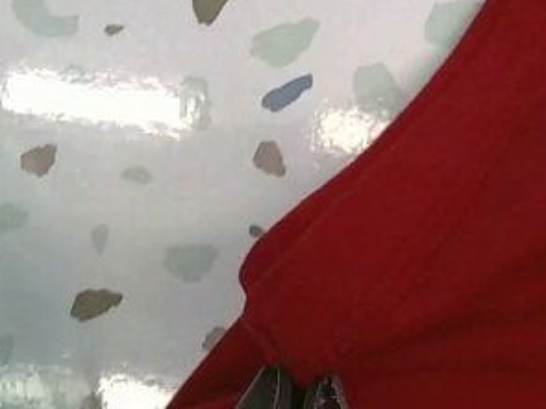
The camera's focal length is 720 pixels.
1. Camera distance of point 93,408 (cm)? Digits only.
21.4
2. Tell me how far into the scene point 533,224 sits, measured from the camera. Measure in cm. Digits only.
19.3
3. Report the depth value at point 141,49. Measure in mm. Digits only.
217
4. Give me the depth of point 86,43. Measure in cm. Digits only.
21.7
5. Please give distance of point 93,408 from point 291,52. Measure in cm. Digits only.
12.0
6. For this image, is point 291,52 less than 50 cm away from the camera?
yep
